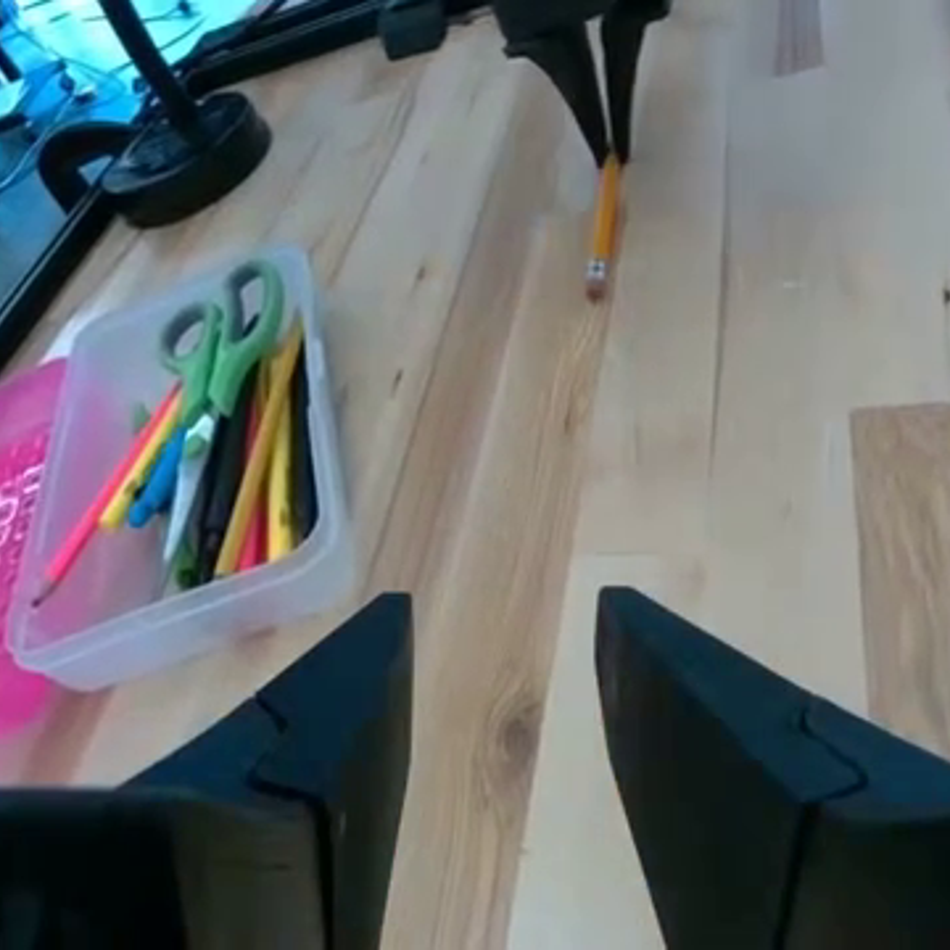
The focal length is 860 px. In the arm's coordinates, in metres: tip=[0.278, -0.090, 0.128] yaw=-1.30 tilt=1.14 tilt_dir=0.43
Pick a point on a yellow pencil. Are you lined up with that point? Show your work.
Yellow pencil: pixel (170, 410)
Where the gripper would land if lowered vertically: (670, 946)
Gap right in the picture ≈ -0.179 m
Gap up in the picture ≈ 0.235 m
Picture right, in the arm's axes = (cos(yaw), sin(yaw)) = (cos(-1.30), sin(-1.30)) = (0.267, -0.964)
Picture up, in the arm's axes = (-sin(yaw), cos(yaw)) = (0.964, 0.267)
Move = gap right × picture right + gap up × picture up = -0.179 × (0.267, -0.964) + 0.235 × (0.964, 0.267) = (0.179, 0.235) m
New position = tip + move = (0.278, -0.090) + (0.179, 0.235) = (0.457, 0.145) m
Length of the move = √(0.179² + 0.235²) = 0.295 m
Lined up (within 0.02 m)? 0.295 ≥ 0.02, so no
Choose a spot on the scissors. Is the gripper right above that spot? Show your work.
Scissors: pixel (233, 344)
Where the gripper would land if lowered vertically: (670, 946)
Gap right in the picture ≈ -0.142 m
Gap up in the picture ≈ 0.254 m
Picture right, in the arm's axes = (cos(yaw), sin(yaw)) = (cos(-1.30), sin(-1.30)) = (0.267, -0.964)
Picture up, in the arm's axes = (-sin(yaw), cos(yaw)) = (0.964, 0.267)
Move = gap right × picture right + gap up × picture up = -0.142 × (0.267, -0.964) + 0.254 × (0.964, 0.267) = (0.207, 0.205) m
New position = tip + move = (0.278, -0.090) + (0.207, 0.205) = (0.485, 0.115) m
Length of the move = √(0.207² + 0.205²) = 0.291 m
Lined up (within 0.02 m)? 0.291 ≥ 0.02, so no
